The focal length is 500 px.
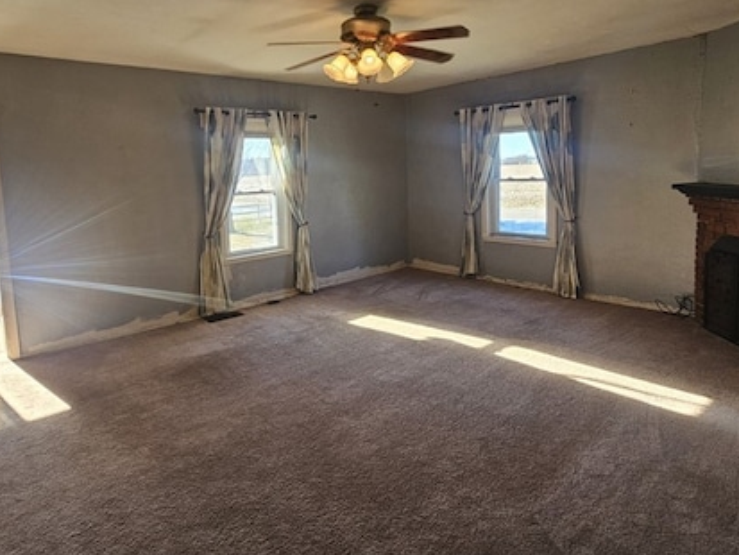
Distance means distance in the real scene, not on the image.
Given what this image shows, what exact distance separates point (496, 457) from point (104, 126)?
4.02m

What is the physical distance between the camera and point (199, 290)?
502 cm

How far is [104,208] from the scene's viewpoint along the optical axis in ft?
14.0

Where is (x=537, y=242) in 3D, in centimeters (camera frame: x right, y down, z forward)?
(187, -43, 587)

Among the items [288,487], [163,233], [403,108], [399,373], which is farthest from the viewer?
[403,108]

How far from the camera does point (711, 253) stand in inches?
174

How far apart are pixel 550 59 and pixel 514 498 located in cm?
425

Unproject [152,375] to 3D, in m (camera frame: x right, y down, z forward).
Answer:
(-1.63, 0.72, 3.65)

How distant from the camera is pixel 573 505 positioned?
2375 millimetres

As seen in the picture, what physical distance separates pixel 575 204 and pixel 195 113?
4.02 m

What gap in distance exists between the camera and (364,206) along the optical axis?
6.59m

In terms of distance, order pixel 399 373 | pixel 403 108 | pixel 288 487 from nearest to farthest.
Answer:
1. pixel 288 487
2. pixel 399 373
3. pixel 403 108

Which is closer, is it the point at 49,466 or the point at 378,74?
the point at 49,466

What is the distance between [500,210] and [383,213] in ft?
5.06

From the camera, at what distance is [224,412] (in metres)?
3.12

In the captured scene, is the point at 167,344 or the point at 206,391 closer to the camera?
the point at 206,391

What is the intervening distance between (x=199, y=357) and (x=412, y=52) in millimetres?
2808

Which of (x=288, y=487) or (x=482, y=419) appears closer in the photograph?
(x=288, y=487)

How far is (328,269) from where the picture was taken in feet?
20.7

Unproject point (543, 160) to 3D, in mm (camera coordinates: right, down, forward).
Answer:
(1829, -1282, 5465)

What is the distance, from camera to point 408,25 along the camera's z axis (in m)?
3.43

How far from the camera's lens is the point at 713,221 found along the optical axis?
448cm

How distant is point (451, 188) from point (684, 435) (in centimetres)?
418
